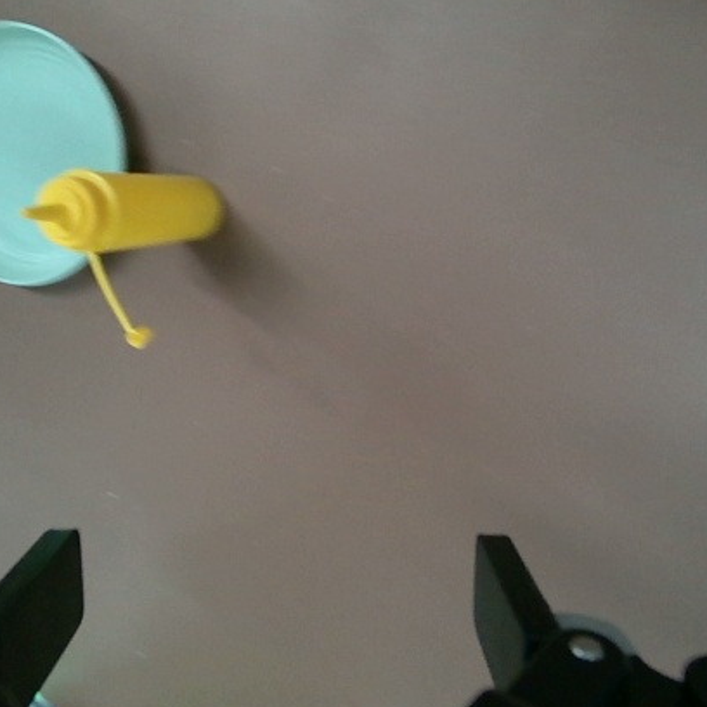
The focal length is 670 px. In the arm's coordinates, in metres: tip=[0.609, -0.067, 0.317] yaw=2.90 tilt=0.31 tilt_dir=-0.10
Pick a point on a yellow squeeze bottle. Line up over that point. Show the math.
Yellow squeeze bottle: at (94, 214)
Going straight down, the gripper lands at: (445, 319)
Gap right in the picture ≈ -0.170 m
Gap up in the picture ≈ 0.077 m
Picture right, in the arm's axes = (cos(yaw), sin(yaw)) = (cos(2.90), sin(2.90)) = (-0.971, 0.239)
Picture up, in the arm's axes = (-sin(yaw), cos(yaw)) = (-0.239, -0.971)
Move = gap right × picture right + gap up × picture up = -0.170 × (-0.971, 0.239) + 0.077 × (-0.239, -0.971) = (0.147, -0.115) m
Target = tip + move = (0.609, -0.067) + (0.147, -0.115) = (0.756, -0.182) m
Distance to move = √(0.147² + (-0.115)²) = 0.187 m
Lined up before the move (within 0.02 m)? 0.187 ≥ 0.02, so no
